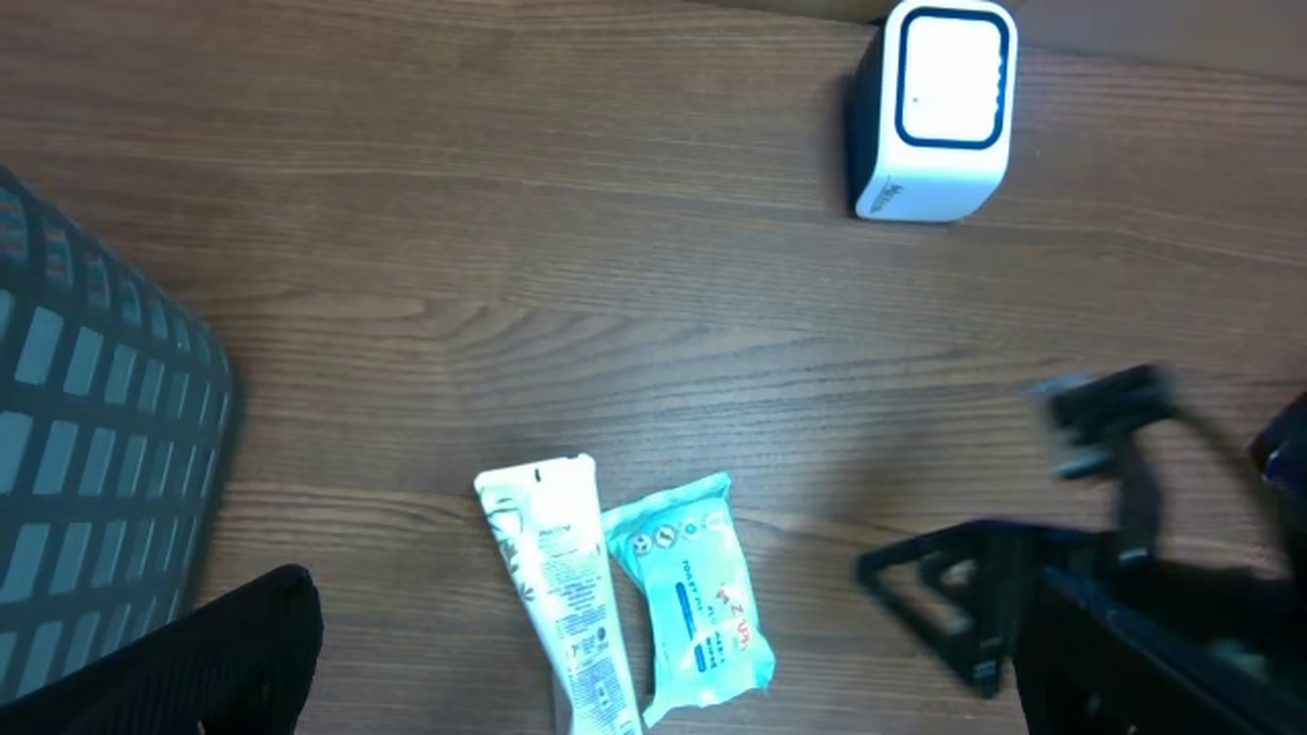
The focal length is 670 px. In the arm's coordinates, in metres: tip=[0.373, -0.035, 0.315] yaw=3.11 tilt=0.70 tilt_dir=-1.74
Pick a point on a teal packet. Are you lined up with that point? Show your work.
Teal packet: pixel (674, 544)
Where the gripper would land, going straight down: (590, 547)
Error right in the picture ≈ 0.049 m
Error up in the picture ≈ 0.003 m
Picture right, in the arm's axes = (cos(yaw), sin(yaw)) = (cos(3.11), sin(3.11)) = (-1.000, 0.032)
Picture up, in the arm's axes = (-sin(yaw), cos(yaw)) = (-0.032, -1.000)
Move = error right * picture right + error up * picture up = 0.049 * (-1.000, 0.032) + 0.003 * (-0.032, -1.000) = (-0.049, -0.001) m
New position = tip + move = (0.373, -0.035) + (-0.049, -0.001) = (0.324, -0.036) m
Distance to move = sqrt((-0.049)^2 + (-0.001)^2) = 0.049 m
Lined up (within 0.02 m)? 0.049 >= 0.02, so no
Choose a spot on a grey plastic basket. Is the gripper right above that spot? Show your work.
Grey plastic basket: pixel (119, 397)
Where the gripper would land, going straight down: (590, 547)
Error right in the picture ≈ -0.197 m
Error up in the picture ≈ 0.059 m
Picture right, in the arm's axes = (cos(yaw), sin(yaw)) = (cos(3.11), sin(3.11)) = (-1.000, 0.032)
Picture up, in the arm's axes = (-sin(yaw), cos(yaw)) = (-0.032, -1.000)
Move = error right * picture right + error up * picture up = -0.197 * (-1.000, 0.032) + 0.059 * (-0.032, -1.000) = (0.195, -0.065) m
New position = tip + move = (0.373, -0.035) + (0.195, -0.065) = (0.568, -0.100) m
Distance to move = sqrt(0.195^2 + (-0.065)^2) = 0.206 m
Lined up (within 0.02 m)? 0.206 >= 0.02, so no
